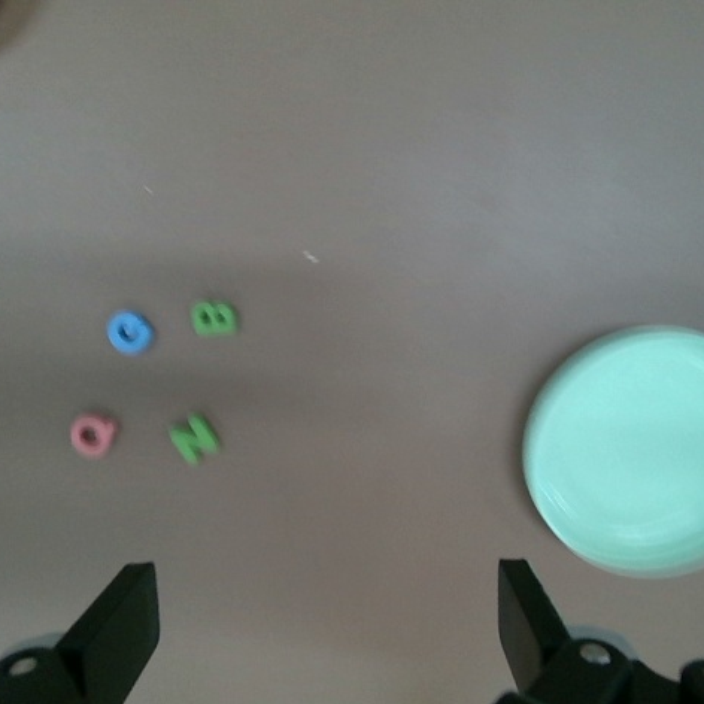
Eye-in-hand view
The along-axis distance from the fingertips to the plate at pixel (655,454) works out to 30.4 cm.
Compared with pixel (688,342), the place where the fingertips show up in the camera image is lower.
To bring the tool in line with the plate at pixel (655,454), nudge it right.
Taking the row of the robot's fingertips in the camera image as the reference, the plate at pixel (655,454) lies above it.
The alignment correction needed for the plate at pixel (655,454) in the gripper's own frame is 25.3 cm to the right and 5.3 cm down.
